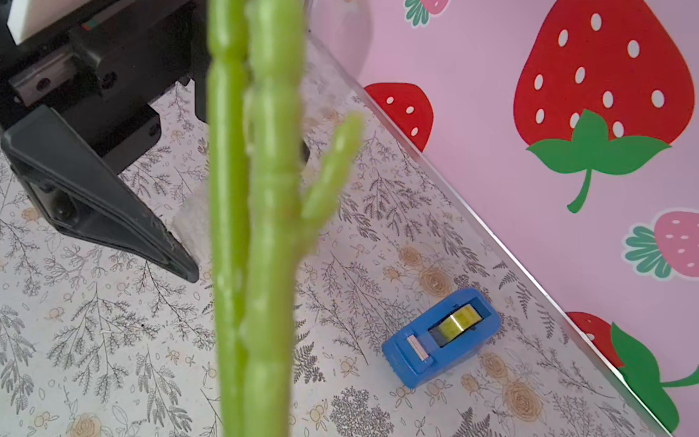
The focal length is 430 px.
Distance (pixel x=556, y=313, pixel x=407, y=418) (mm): 253
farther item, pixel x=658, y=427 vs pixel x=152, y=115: pixel x=658, y=427
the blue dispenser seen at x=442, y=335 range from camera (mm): 477
